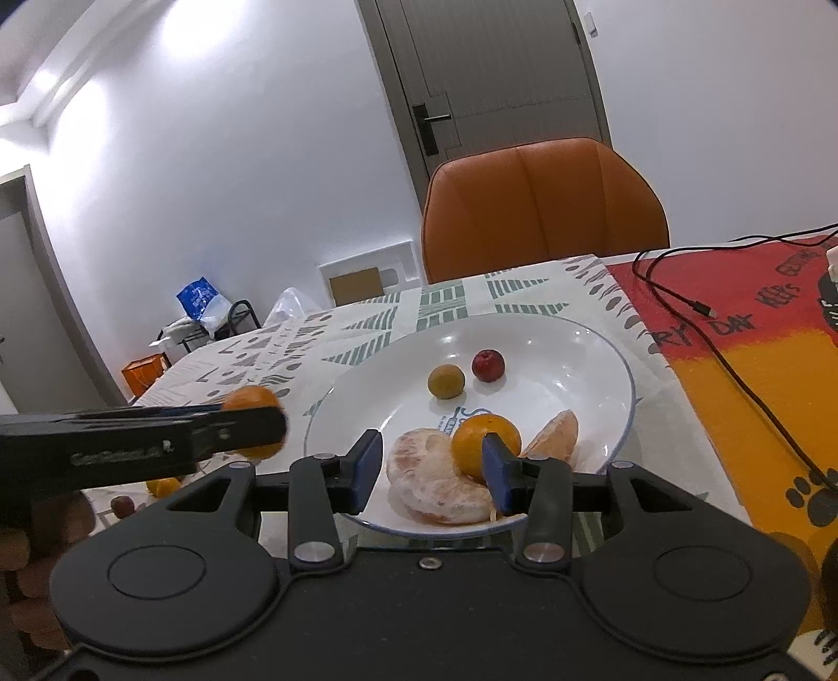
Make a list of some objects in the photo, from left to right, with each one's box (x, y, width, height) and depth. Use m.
small red fruit: [111, 496, 25, 24], 0.252 m
orange box: [122, 354, 48, 43], 2.071 m
orange fruit: [154, 477, 28, 22], 0.259 m
blue plastic package: [177, 277, 54, 58], 1.784 m
clear plastic bag: [264, 287, 58, 39], 1.714 m
white plate: [304, 314, 331, 225], 0.274 m
gray door: [376, 0, 226, 175], 1.348 m
orange leather chair: [422, 138, 247, 145], 0.722 m
orange fruit: [451, 414, 71, 67], 0.211 m
small red fruit: [471, 349, 34, 33], 0.293 m

